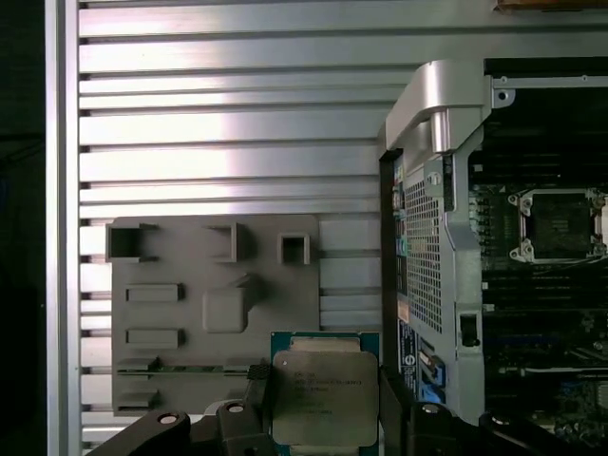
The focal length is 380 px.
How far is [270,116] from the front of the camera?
0.405m

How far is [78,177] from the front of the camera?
0.408 m

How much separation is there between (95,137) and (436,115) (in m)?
0.355

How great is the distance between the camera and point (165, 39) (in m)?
0.410

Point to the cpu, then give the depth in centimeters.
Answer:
[324,399], 15.0 centimeters

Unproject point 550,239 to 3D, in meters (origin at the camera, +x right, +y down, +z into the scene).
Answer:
(0.249, 0.008, 0.374)

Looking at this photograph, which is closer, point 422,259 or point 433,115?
point 433,115

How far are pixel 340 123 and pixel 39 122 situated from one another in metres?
1.284

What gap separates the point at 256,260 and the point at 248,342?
86 millimetres

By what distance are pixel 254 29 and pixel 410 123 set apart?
23.8 cm

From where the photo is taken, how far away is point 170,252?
39.7 centimetres

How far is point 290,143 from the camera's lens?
405mm

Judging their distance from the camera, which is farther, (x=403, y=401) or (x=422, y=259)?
(x=422, y=259)

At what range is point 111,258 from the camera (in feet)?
1.178

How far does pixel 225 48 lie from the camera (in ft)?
1.339

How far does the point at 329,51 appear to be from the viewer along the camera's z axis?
1.332ft

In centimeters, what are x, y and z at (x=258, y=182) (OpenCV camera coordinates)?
(-4.6, -5.2, 40.5)

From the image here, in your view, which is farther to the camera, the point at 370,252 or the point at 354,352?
the point at 370,252
